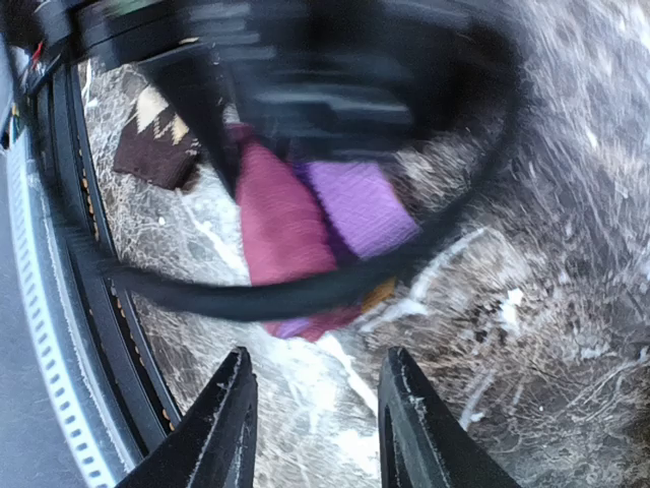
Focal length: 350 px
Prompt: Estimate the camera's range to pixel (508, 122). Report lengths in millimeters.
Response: 140 mm

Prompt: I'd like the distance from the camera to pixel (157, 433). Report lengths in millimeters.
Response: 170 mm

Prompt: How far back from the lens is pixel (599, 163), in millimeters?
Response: 124 mm

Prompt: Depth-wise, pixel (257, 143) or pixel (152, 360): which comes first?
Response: pixel (257, 143)

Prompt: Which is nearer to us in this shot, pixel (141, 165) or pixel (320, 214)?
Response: pixel (320, 214)

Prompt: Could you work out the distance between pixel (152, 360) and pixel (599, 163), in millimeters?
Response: 256 mm

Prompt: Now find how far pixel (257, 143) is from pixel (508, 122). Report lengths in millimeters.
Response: 116 mm

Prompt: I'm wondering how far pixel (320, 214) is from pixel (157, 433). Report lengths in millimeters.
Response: 159 mm

